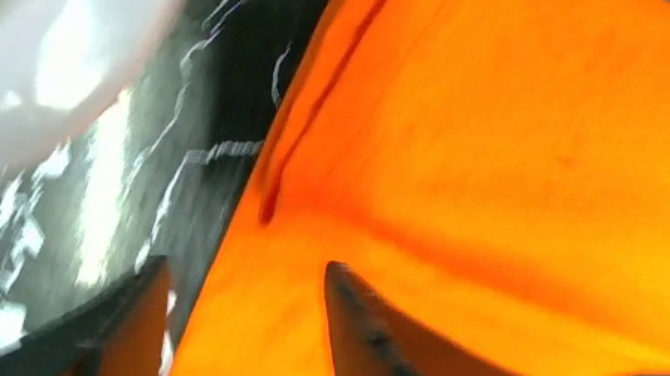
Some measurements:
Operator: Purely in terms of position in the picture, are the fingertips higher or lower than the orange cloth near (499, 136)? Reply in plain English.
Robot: In the picture, the fingertips appear lower than the orange cloth near (499, 136).
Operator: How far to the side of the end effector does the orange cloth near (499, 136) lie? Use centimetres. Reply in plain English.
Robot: To be in line with the orange cloth near (499, 136), the fingertips should slide 7.2 centimetres right.
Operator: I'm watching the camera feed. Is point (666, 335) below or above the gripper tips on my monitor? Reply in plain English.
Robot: In the photo, point (666, 335) is below the gripper tips.
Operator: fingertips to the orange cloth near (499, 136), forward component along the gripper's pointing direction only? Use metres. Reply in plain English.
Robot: Moving straight along its axis, the tool tip reaches the level of the orange cloth near (499, 136) after 0.040 metres.
